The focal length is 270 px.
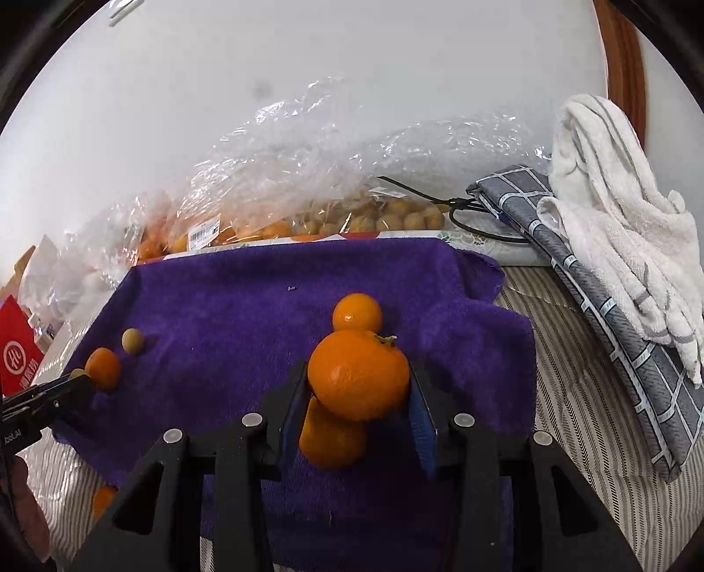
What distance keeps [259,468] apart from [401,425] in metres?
0.084

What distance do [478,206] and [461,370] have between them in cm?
21.4

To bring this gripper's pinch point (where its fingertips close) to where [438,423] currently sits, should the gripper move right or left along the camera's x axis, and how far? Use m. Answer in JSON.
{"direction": "right", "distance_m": 0.023}

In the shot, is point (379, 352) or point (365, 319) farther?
point (365, 319)

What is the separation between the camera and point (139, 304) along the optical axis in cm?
22.1

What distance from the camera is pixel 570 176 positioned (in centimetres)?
18.9

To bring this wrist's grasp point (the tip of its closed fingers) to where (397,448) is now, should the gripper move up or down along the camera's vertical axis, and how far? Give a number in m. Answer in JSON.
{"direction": "down", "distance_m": 0.037}

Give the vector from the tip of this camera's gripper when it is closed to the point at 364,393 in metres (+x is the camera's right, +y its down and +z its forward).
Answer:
(0.001, -0.003, -0.037)

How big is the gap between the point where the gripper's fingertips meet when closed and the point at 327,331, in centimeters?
5.8

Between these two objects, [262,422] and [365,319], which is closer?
[262,422]

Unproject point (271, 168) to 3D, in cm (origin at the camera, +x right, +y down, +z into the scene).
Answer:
(-9.9, -15.1, 27.6)

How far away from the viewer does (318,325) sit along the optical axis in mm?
186

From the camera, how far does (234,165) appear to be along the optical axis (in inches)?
10.99

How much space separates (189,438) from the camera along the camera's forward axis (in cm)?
6.4

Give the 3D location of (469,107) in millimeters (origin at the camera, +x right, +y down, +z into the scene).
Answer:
(123, -211, 223)

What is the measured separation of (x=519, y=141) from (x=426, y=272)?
7.79 inches

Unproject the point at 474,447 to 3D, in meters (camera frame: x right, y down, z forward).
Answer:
(0.032, 0.041, 0.061)

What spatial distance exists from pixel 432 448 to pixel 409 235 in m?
0.188

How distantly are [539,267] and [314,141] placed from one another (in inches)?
10.47

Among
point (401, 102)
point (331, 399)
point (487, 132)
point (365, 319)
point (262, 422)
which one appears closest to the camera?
point (262, 422)

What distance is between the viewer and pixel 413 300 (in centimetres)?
18.6

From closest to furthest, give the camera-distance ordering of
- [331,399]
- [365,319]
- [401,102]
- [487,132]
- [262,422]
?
[262,422] < [331,399] < [365,319] < [487,132] < [401,102]

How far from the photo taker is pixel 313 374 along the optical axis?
10.1 centimetres

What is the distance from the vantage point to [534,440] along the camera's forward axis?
6.1cm

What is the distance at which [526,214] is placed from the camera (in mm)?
180

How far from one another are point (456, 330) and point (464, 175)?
7.55 inches

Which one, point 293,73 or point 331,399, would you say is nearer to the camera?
point 331,399
